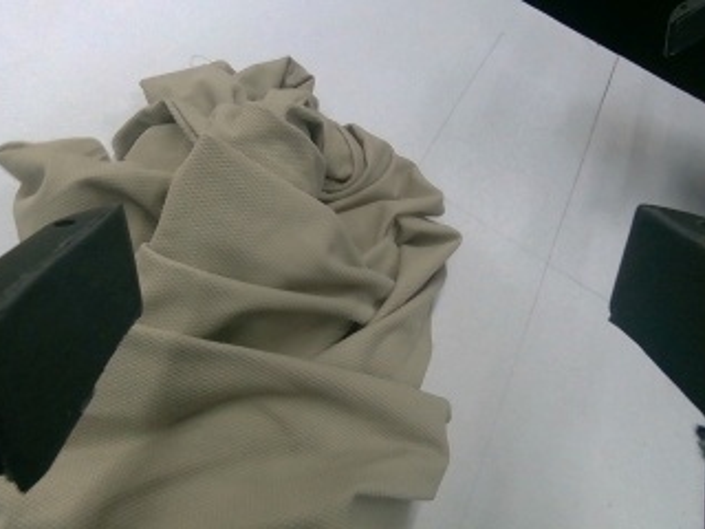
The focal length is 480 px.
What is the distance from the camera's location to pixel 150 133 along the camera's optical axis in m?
0.195

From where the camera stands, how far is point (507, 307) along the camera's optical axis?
0.251 meters

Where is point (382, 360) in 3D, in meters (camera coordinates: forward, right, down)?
(0.168, 0.010, 0.034)

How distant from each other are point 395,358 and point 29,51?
248 millimetres

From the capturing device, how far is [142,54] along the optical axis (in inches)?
10.49

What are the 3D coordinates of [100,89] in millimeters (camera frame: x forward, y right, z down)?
(248, -132, -92)

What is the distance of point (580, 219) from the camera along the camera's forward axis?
0.299 metres

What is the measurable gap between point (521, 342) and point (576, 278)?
0.061 metres

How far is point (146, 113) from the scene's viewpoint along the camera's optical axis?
0.655ft

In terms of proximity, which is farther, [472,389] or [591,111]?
[591,111]

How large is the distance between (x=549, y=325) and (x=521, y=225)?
6.2cm

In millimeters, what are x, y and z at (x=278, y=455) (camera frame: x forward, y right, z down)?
(135, -21, 54)

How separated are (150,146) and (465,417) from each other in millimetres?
178

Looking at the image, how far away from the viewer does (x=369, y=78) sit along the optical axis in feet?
1.005

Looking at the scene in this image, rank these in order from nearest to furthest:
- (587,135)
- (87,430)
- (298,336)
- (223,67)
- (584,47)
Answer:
(87,430) → (298,336) → (223,67) → (587,135) → (584,47)

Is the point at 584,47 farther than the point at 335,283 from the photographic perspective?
Yes

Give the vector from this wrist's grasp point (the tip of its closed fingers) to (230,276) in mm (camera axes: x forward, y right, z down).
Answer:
(28, -38, 8)

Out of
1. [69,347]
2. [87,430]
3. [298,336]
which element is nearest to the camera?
[69,347]

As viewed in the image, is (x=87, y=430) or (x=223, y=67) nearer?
(x=87, y=430)

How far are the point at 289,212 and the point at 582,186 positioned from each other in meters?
0.243

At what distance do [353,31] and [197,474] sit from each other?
296 millimetres

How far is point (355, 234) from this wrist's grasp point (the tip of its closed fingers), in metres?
0.100

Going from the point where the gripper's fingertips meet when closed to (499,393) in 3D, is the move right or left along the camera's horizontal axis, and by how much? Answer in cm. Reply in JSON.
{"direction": "right", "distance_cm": 6.6}

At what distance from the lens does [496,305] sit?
250 mm

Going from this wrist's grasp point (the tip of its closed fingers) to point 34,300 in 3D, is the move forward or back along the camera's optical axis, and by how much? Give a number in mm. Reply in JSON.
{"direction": "back", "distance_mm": 47}

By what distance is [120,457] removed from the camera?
0.124m

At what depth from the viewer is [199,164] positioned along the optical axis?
13.4 cm
